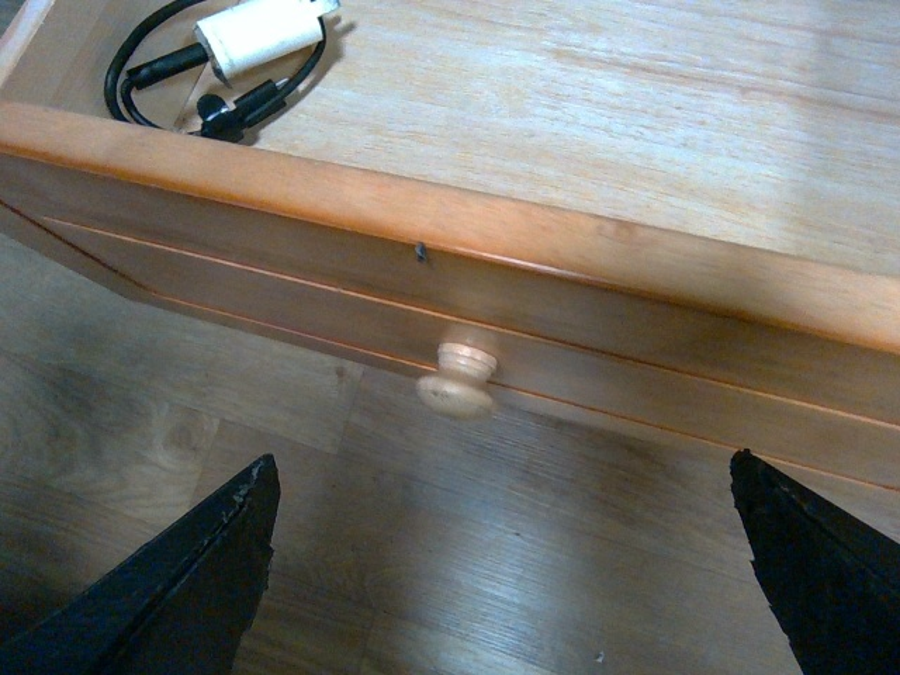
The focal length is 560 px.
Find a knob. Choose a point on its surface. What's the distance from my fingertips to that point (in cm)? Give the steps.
Where the fingertips would meet: pixel (494, 470), depth ≈ 10.0 cm
Knob: pixel (457, 381), depth ≈ 15.7 cm
Ahead = object depth - fingertip depth = 15.7 - 10.0 = 5.7 cm
Right of the fingertips ≈ -0.6 cm
Down from the fingertips ≈ -1.2 cm
Distance = √(ahead² + right² + down²) = √(5.7² + (-0.6)² + (-1.2)²) = 5.9 cm
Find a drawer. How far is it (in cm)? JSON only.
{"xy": [589, 246], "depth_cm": 9.9}
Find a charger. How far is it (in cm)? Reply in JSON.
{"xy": [266, 37], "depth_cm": 22.9}
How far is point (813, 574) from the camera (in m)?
0.079
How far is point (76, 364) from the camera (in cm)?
57.0
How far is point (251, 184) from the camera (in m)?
0.113
